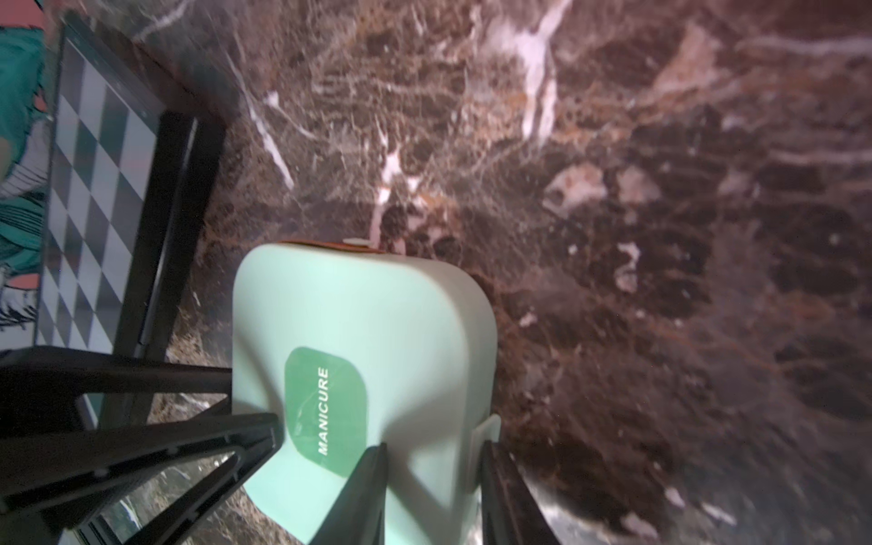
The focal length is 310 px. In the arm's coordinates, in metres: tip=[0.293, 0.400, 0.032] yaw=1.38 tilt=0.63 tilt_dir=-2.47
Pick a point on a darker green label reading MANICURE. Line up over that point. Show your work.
Darker green label reading MANICURE: at (325, 405)
Spot straight below the gripper: (433, 454)
Gap right in the picture ≈ -0.037 m
Gap up in the picture ≈ 0.010 m
Picture right, in the arm's axes = (cos(yaw), sin(yaw)) = (cos(1.38), sin(1.38)) = (0.190, 0.982)
Picture up, in the arm's axes = (-sin(yaw), cos(yaw)) = (-0.982, 0.190)
Move = gap right · picture right + gap up · picture up = -0.037 · (0.190, 0.982) + 0.010 · (-0.982, 0.190) = (-0.017, -0.034) m
Goal = tip + move = (0.293, 0.400) + (-0.017, -0.034) = (0.276, 0.366) m
Length of the move = √((-0.017)² + (-0.034)²) = 0.038 m
Lined up to begin with (within 0.02 m)? 0.038 ≥ 0.02, so no
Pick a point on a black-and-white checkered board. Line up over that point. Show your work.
Black-and-white checkered board: at (90, 189)
Spot straight below the gripper: (433, 454)
Gap right in the picture ≈ -0.234 m
Gap up in the picture ≈ 0.095 m
Picture right, in the arm's axes = (cos(yaw), sin(yaw)) = (cos(1.38), sin(1.38)) = (0.190, 0.982)
Picture up, in the arm's axes = (-sin(yaw), cos(yaw)) = (-0.982, 0.190)
Move = gap right · picture right + gap up · picture up = -0.234 · (0.190, 0.982) + 0.095 · (-0.982, 0.190) = (-0.138, -0.212) m
Goal = tip + move = (0.293, 0.400) + (-0.138, -0.212) = (0.155, 0.188) m
Length of the move = √((-0.138)² + (-0.212)²) = 0.253 m
Lined up to begin with (within 0.02 m)? 0.253 ≥ 0.02, so no
